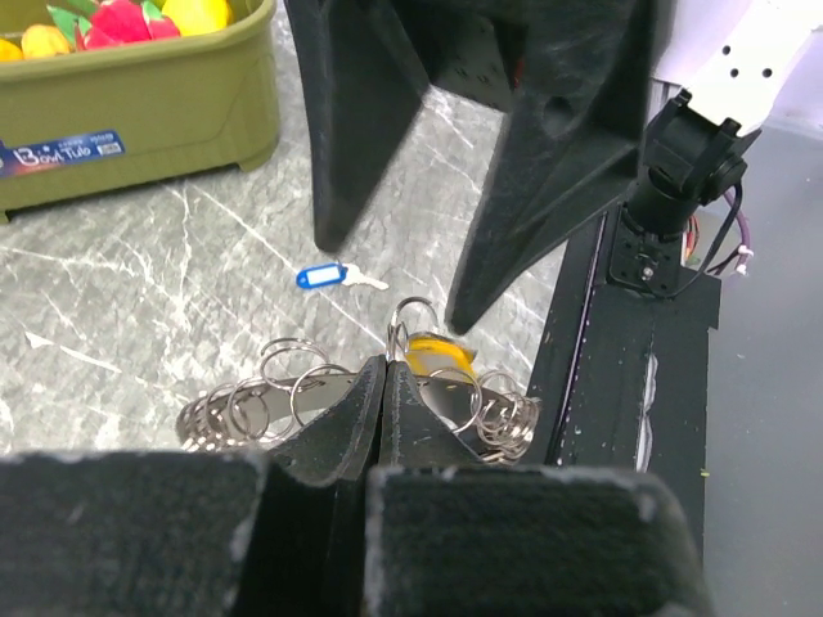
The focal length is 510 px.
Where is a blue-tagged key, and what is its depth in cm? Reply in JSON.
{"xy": [313, 277], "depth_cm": 48.9}
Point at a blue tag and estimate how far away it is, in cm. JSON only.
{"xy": [70, 151], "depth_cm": 45.6}
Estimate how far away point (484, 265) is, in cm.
14.3
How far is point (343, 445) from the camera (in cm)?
8.5
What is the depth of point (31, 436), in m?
0.394
